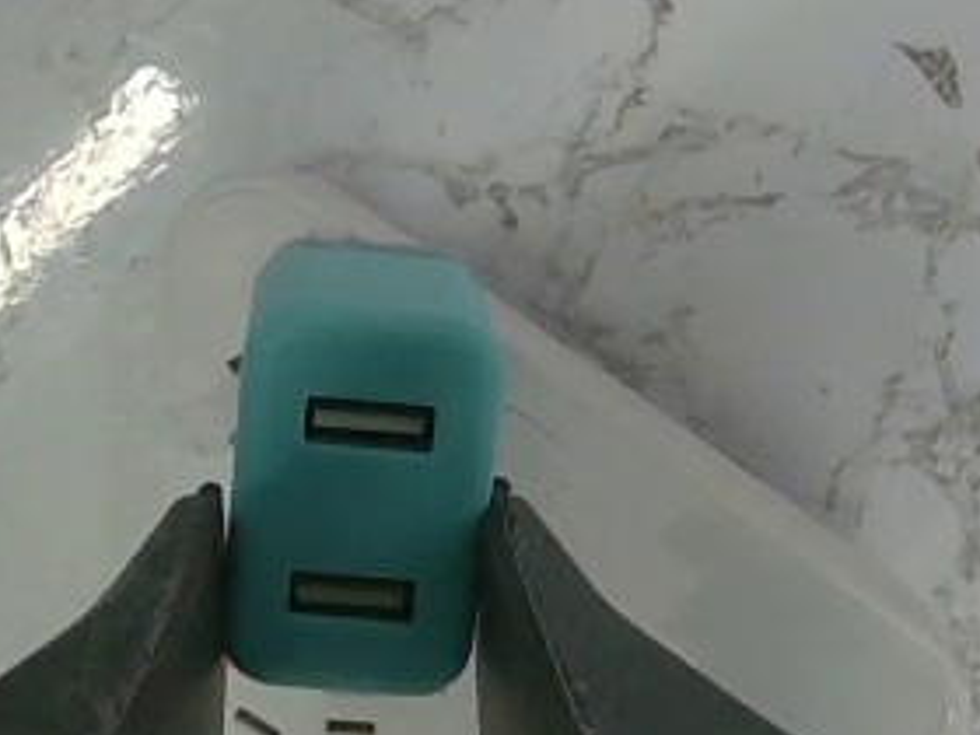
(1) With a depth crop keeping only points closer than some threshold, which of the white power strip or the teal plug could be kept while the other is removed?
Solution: The teal plug.
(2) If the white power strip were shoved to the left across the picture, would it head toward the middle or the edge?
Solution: The middle.
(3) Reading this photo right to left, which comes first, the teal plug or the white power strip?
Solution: The white power strip.
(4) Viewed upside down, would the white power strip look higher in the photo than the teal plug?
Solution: Yes.
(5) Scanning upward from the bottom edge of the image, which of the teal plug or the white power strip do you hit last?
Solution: The teal plug.
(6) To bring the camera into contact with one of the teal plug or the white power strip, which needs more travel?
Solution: The white power strip.
